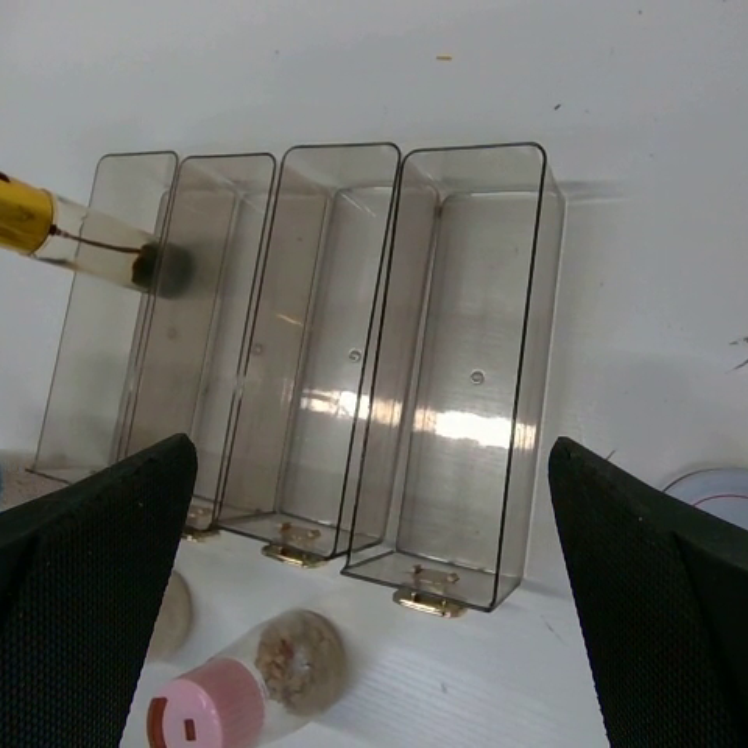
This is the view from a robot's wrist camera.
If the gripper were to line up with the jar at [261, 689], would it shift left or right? left
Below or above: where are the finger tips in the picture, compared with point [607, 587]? above
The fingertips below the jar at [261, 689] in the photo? no
